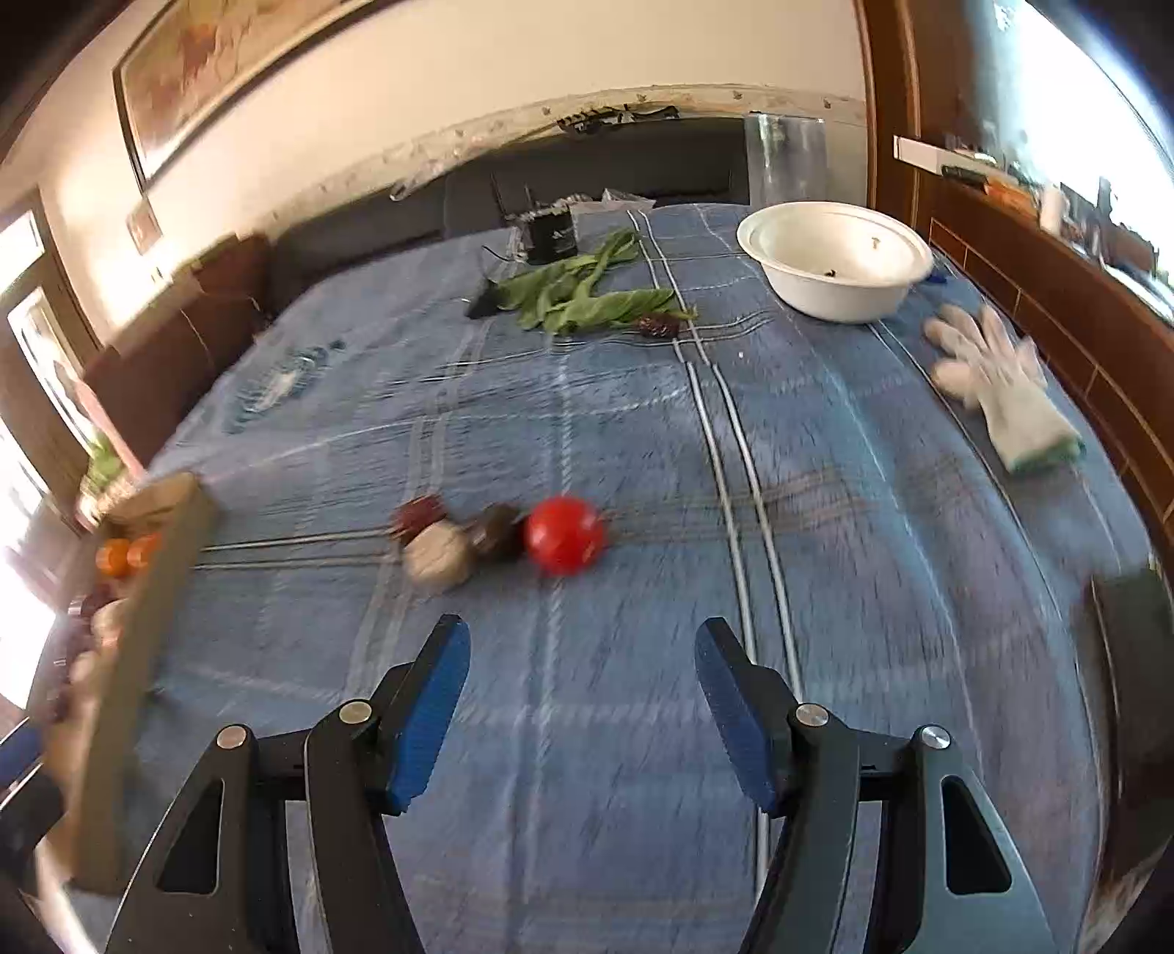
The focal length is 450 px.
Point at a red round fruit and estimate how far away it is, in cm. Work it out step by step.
Location: (564, 528)
Opposite edges: (536, 506), (592, 562)
Apparent size = √((592 − 536)² + (562 − 506)²) = 79 px
Real size ≈ 3.0 cm
Depth = focal length × real size / apparent size = 450 × 3.0 / 79 = 17.1 cm
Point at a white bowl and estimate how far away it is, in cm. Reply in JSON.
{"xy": [833, 260], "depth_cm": 28.8}
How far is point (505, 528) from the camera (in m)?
0.182
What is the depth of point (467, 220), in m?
1.081
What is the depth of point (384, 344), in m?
0.366
